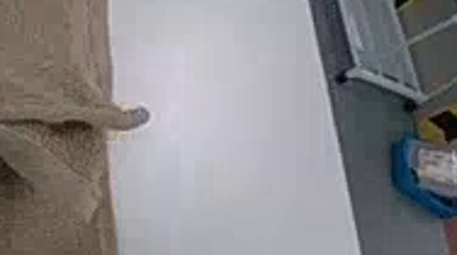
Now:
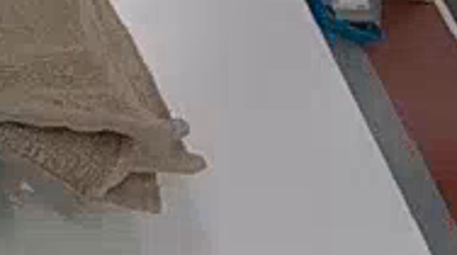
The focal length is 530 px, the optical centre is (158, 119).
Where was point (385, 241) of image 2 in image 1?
out of view
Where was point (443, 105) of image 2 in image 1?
out of view
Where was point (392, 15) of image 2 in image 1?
out of view
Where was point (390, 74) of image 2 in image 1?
out of view
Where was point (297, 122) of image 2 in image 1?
out of view
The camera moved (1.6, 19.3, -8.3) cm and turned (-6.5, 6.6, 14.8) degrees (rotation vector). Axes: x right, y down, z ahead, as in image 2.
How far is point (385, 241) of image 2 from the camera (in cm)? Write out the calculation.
Match in image 1: out of view, so can't triangulate
Depth ~ 34.9 cm
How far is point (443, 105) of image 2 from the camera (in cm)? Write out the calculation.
Match in image 1: out of view, so can't triangulate
Depth ~ 222.3 cm
